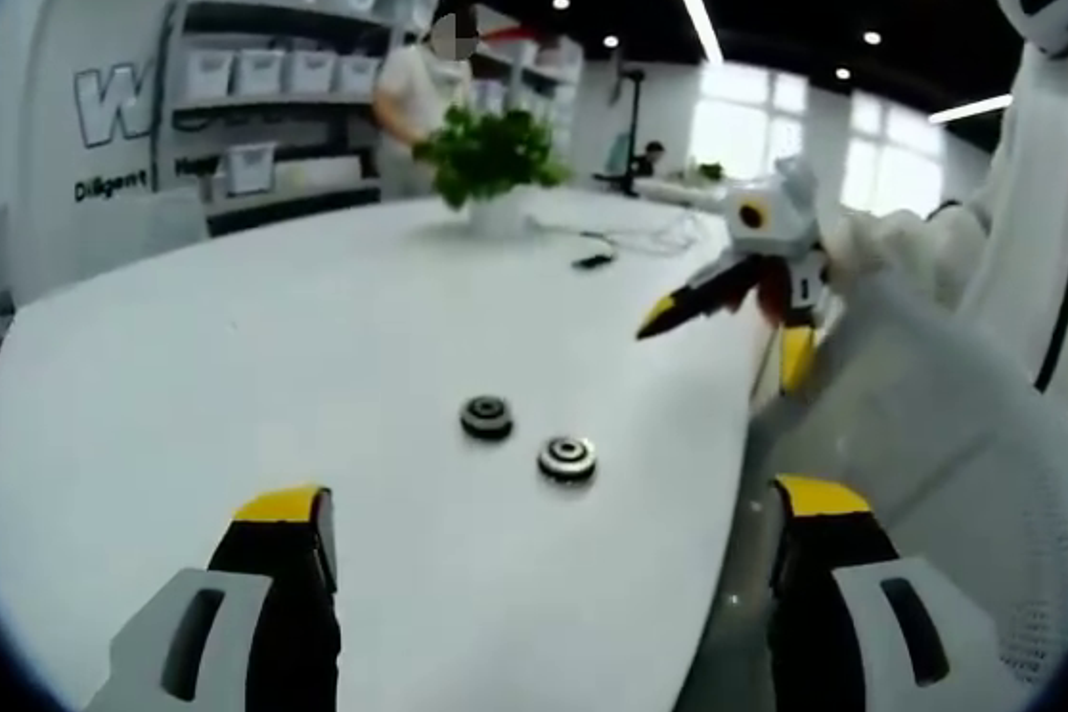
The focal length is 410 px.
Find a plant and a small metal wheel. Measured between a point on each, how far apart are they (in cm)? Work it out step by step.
Plant: at (485, 154), depth ~ 83.9 cm
Small metal wheel: at (565, 460), depth ~ 27.7 cm
Gap in the image plane ~ 45.6 cm
Depth gap = 83.9 - 27.7 = 56.2 cm
Straight-line distance = sqrt(gap in the image plane**2 + depth gap**2) = sqrt(45.6**2 + 56.2**2) = 72.4 cm
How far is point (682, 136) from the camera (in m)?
4.762
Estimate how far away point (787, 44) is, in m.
3.261
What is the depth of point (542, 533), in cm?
23.4
